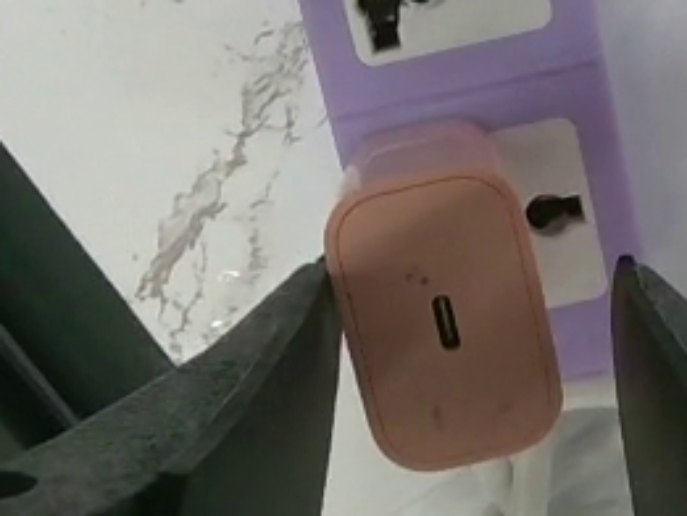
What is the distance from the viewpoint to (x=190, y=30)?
205mm

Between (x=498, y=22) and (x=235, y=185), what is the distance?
7.1 cm

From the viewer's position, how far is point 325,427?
0.138 meters

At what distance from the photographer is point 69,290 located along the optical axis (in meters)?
0.229

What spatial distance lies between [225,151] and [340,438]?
0.220ft

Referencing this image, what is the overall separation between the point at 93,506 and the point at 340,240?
0.223 ft

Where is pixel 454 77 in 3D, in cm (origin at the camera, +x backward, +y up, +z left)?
(-17.0, 3.0, -1.9)

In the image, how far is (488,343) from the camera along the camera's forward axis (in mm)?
139

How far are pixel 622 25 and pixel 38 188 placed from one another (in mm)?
123

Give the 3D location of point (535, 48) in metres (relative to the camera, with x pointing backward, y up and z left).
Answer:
(-0.168, 0.035, -0.032)

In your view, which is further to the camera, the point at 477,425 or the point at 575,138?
the point at 575,138

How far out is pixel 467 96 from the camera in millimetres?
171

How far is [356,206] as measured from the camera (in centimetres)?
13.4

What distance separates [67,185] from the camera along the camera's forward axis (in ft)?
0.716

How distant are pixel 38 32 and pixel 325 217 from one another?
6.7cm

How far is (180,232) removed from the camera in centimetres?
21.9

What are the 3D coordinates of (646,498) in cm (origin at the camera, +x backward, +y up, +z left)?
(-11.8, -2.8, -3.5)

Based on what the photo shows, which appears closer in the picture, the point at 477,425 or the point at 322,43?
the point at 477,425

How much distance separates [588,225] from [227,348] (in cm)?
8.3

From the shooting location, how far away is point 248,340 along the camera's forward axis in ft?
0.384
